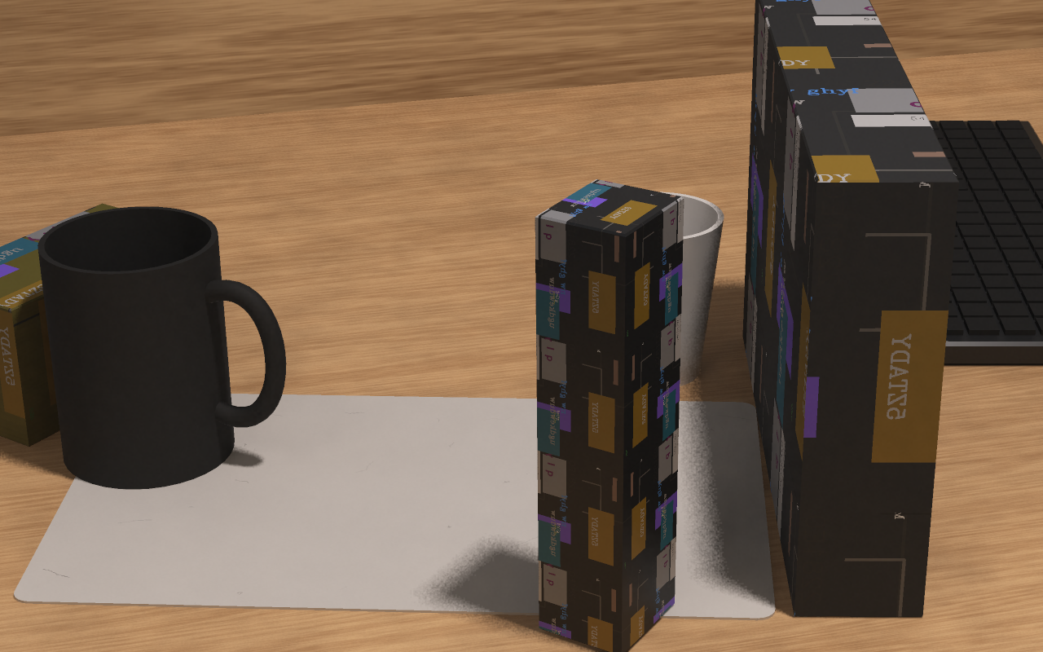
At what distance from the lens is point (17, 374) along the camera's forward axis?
0.985 metres

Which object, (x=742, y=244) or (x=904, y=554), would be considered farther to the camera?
(x=742, y=244)

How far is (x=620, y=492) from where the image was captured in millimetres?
796

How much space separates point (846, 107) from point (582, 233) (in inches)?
6.15

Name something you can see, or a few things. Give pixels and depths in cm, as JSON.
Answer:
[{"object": "box", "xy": [608, 411], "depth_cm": 78.4}]

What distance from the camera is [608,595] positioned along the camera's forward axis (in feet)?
2.686

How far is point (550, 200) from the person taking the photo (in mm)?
1298

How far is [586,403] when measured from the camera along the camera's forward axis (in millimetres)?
788

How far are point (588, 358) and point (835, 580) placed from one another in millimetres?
156

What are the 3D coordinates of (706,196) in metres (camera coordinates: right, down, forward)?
(0.119, -0.084, 1.302)

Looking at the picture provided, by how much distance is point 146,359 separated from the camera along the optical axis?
0.932m

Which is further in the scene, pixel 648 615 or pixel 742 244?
pixel 742 244

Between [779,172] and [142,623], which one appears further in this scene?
[779,172]

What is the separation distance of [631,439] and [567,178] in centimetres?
56.3

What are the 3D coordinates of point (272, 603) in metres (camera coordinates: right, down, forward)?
(-0.107, 0.119, 0.867)

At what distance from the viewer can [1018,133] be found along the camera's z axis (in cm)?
135.3

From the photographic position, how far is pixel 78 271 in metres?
0.915

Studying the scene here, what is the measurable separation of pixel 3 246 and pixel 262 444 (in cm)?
17.6
